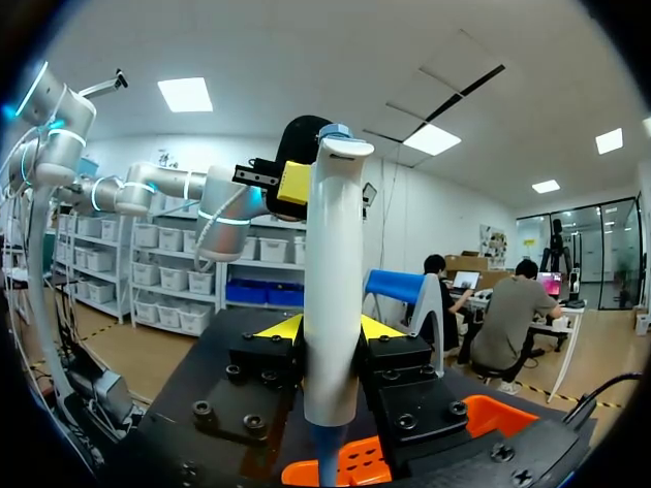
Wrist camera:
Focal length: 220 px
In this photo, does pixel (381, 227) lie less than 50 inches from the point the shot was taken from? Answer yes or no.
no
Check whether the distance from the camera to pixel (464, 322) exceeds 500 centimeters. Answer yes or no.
no
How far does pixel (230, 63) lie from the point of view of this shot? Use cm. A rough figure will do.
130 centimeters
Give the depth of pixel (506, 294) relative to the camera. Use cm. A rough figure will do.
106 centimeters
